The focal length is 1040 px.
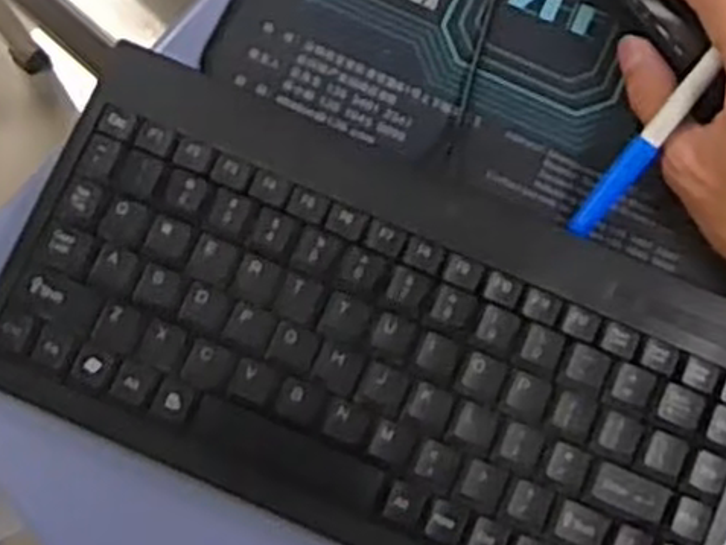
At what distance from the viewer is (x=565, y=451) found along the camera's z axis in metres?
0.395

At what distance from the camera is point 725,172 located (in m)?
0.403

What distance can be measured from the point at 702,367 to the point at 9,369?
26.6 centimetres

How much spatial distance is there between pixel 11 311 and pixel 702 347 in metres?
0.269

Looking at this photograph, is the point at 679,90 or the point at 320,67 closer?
the point at 679,90

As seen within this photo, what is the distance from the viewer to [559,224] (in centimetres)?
42.9

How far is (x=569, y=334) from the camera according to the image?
402 millimetres

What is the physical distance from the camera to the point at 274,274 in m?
0.408

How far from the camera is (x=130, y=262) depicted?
1.339ft

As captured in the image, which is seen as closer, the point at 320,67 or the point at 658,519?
the point at 658,519

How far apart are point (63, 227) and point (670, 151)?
243 mm

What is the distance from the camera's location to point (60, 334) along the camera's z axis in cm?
40.4

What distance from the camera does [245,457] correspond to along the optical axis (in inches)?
15.59

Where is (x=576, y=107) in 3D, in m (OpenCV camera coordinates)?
(0.092, -0.071, 0.447)

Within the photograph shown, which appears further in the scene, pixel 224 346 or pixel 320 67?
pixel 320 67

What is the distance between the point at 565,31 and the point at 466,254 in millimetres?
119

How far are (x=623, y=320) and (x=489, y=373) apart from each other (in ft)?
0.188

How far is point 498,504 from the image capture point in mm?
392

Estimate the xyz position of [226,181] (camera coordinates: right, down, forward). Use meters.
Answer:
(-0.054, -0.036, 0.413)

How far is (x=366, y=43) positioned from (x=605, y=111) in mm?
108

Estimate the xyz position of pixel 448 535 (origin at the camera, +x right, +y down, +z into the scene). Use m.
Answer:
(0.032, 0.098, 0.390)
